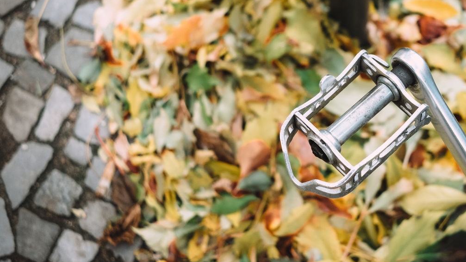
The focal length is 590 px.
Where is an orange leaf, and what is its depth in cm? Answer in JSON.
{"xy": [197, 30], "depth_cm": 72.6}
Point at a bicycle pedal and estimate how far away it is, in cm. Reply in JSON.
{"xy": [352, 124], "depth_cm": 41.6}
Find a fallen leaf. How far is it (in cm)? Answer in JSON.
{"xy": [431, 7], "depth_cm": 73.4}
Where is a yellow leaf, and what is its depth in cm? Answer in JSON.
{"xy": [433, 199], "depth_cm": 61.6}
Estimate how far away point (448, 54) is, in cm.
70.3
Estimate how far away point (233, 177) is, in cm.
65.8
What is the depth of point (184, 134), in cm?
68.9
